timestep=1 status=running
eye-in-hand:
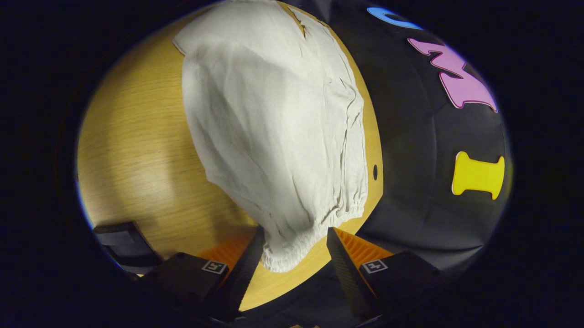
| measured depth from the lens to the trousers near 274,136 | 14 centimeters |
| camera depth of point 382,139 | 51 centimeters |
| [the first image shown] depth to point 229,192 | 11 centimeters |
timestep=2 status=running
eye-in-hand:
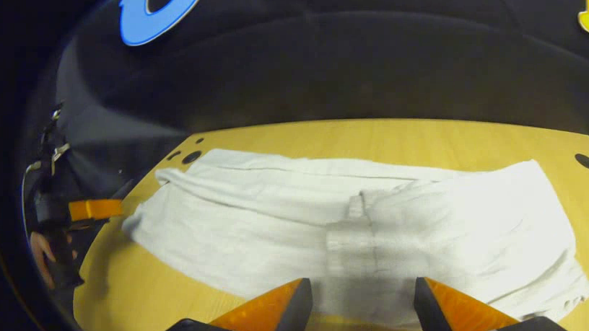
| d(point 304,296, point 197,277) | 18 centimeters |
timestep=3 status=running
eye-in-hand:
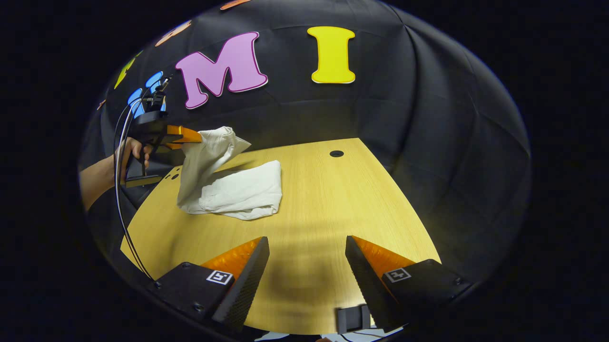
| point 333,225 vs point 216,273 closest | Point 216,273 |
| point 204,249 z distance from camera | 28 centimeters |
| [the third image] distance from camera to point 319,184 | 45 centimeters |
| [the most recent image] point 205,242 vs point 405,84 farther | Point 405,84 |
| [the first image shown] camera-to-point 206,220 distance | 10 centimeters |
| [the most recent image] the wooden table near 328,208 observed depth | 37 centimeters |
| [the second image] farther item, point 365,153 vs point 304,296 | Point 365,153 |
